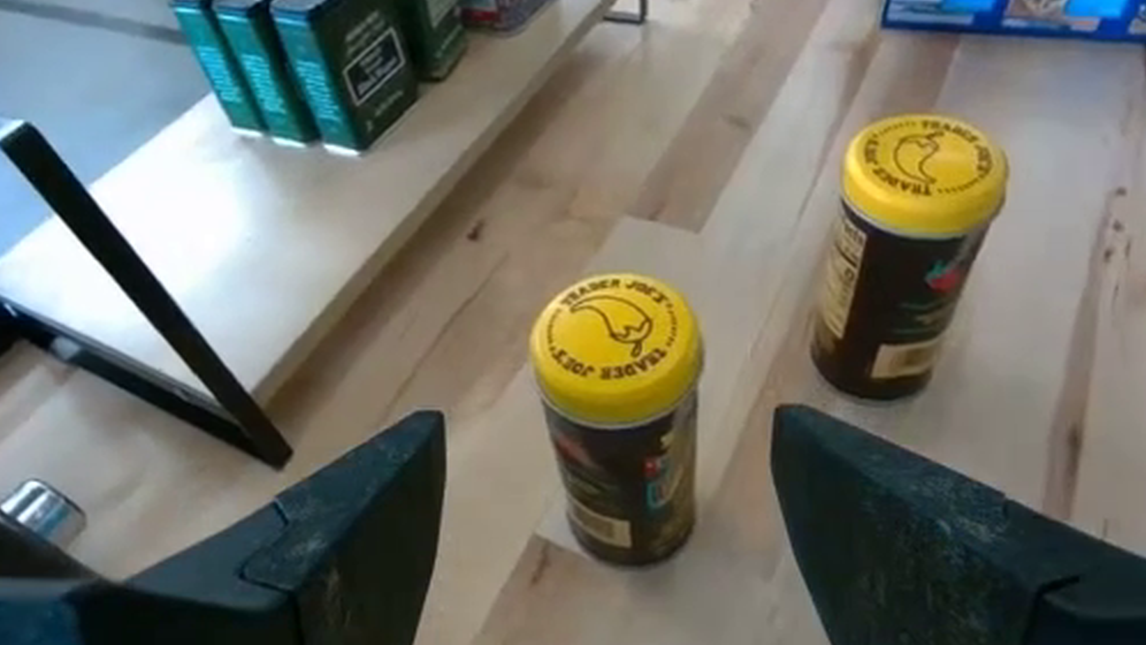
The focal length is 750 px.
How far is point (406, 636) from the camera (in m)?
0.09
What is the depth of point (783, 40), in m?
0.50
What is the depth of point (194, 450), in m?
0.34
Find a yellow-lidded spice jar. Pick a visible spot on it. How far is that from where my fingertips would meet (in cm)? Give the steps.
Where the fingertips would meet: at (600, 444), depth ≈ 11.0 cm
Yellow-lidded spice jar: at (615, 332), depth ≈ 20.7 cm
Ahead = object depth - fingertip depth = 20.7 - 11.0 = 9.7 cm
Right of the fingertips ≈ 1.3 cm
Down from the fingertips ≈ -1.4 cm
Straight-line distance = √(ahead² + right² + down²) = √(9.7² + 1.3² + (-1.4)²) = 9.9 cm
